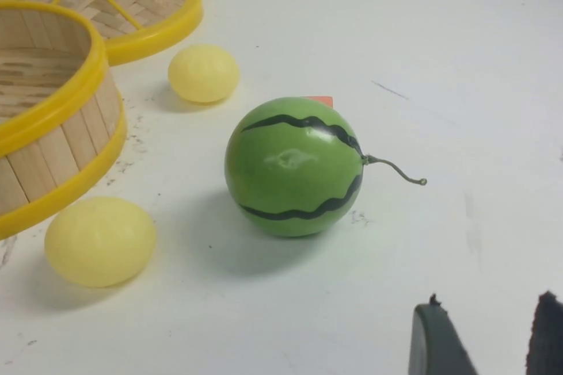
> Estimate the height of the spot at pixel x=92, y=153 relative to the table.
Around 2.0 centimetres.
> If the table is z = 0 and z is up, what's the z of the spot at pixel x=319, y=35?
Around 0.0 centimetres.
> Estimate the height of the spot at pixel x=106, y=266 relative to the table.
Around 2.3 centimetres.
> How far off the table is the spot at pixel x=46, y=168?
Around 3.2 centimetres.
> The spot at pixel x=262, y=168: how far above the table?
Around 5.8 centimetres.
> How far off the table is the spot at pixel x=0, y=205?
Around 2.3 centimetres.
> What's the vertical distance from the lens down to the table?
Around 21.4 centimetres.
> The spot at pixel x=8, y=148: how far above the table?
Around 5.5 centimetres.
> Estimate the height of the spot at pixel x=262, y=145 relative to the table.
Around 6.6 centimetres.
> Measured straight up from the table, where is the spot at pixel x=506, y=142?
Around 0.0 centimetres.
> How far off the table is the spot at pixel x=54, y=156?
Around 3.6 centimetres.
